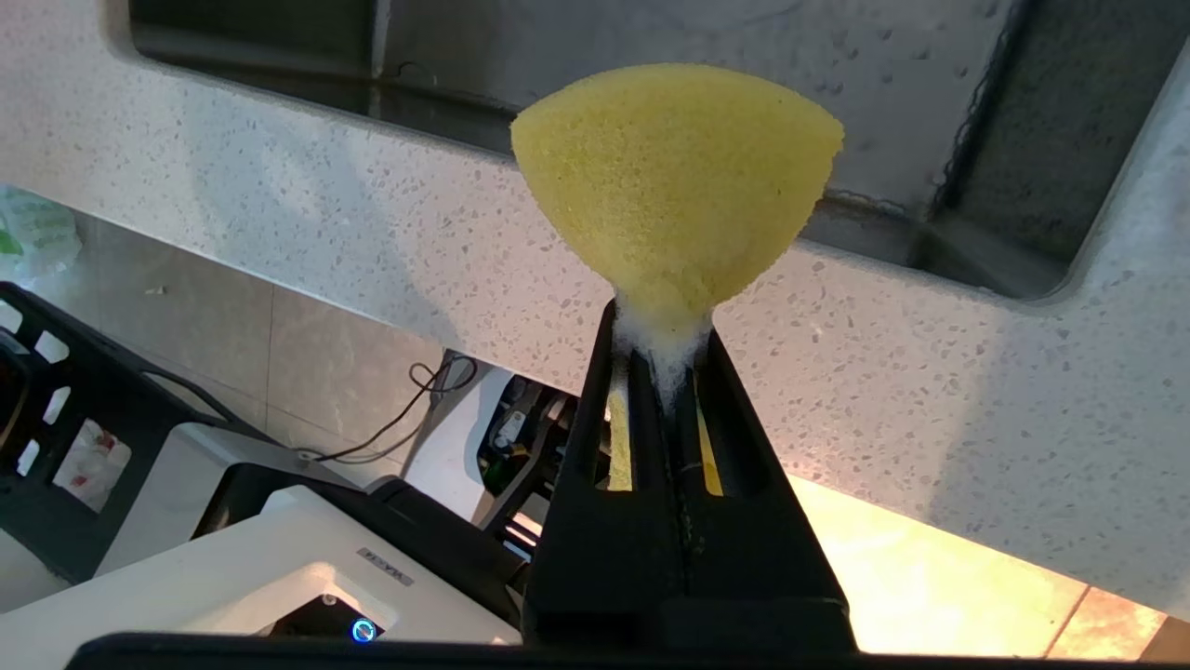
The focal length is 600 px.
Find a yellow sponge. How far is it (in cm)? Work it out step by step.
Location: (675, 154)
Edge pixels: (576, 253), (763, 80)
Apparent size = √((763 − 576)² + (253 − 80)²) = 255 px
Real size ≈ 4.6 cm
Depth = focal length × real size ÷ apparent size = 600 × 4.6 ÷ 255 = 10.8 cm
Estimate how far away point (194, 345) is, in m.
1.662
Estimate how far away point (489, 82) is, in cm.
51.3
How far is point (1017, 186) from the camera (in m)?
0.307
